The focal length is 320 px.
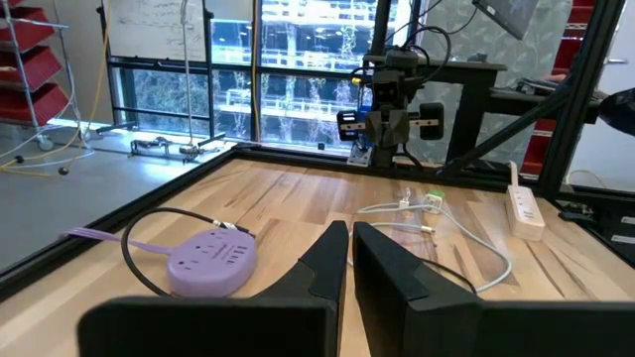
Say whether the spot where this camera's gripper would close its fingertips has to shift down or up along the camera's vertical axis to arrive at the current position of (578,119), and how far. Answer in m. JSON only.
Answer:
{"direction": "up", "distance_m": 0.141}

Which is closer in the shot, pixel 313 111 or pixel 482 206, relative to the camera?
pixel 482 206

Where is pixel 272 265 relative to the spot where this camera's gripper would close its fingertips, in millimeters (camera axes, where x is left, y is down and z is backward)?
(70, 85, -292)

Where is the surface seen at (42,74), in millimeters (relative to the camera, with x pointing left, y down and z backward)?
(2932, -1133, -3351)

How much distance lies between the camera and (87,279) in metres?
0.355

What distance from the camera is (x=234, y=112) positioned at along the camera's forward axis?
3.431m

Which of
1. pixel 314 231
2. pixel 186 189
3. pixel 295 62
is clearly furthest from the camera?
pixel 295 62

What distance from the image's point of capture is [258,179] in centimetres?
69.0

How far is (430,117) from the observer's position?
0.556 m

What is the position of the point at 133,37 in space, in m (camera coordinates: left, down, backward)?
(2.032, -1.580, -3.459)

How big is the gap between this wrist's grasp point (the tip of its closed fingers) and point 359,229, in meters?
0.015

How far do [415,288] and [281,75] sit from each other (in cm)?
330.8

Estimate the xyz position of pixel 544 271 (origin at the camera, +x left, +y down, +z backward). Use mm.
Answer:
(-302, 120, -428)

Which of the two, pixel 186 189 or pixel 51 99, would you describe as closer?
pixel 186 189

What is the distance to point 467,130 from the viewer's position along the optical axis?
0.980m

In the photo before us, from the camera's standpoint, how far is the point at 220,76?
333.7 cm

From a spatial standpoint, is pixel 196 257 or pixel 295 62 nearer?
pixel 196 257

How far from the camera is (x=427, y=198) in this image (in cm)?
64.3

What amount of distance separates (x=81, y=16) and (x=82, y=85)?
782 millimetres

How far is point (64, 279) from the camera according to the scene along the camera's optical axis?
35.2 cm

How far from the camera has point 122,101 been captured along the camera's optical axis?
3841mm

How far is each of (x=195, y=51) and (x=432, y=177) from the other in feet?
10.833

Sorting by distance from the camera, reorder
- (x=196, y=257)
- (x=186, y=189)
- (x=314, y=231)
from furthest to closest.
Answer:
(x=186, y=189) → (x=314, y=231) → (x=196, y=257)

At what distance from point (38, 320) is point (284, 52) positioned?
3112mm

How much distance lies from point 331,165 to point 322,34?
252.9 cm

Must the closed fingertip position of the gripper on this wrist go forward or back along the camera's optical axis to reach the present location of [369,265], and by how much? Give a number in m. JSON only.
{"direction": "back", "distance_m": 0.029}

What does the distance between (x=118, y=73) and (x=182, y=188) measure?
3.981 metres
